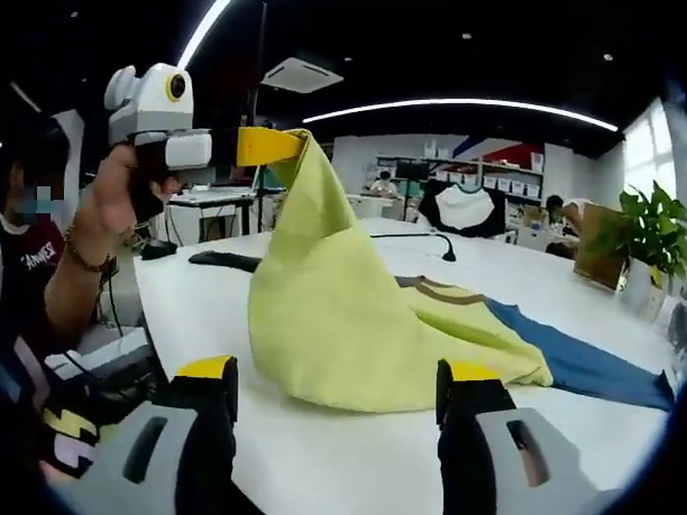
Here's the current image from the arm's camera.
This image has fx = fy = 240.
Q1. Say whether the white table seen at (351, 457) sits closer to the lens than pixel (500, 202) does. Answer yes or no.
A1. Yes.

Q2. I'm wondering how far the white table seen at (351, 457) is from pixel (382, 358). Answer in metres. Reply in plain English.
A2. Between pixel (382, 358) and the white table seen at (351, 457), the distance is 0.084 metres.

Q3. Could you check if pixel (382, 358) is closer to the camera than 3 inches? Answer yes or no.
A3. No.

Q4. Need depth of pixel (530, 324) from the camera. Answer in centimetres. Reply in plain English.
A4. Seen from the camera, pixel (530, 324) lies at a depth of 25.1 centimetres.

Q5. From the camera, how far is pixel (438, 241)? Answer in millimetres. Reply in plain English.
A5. The z-distance from the camera to pixel (438, 241) is 789 millimetres.

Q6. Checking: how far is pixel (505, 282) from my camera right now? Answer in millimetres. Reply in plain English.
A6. Seen from the camera, pixel (505, 282) lies at a depth of 428 millimetres.

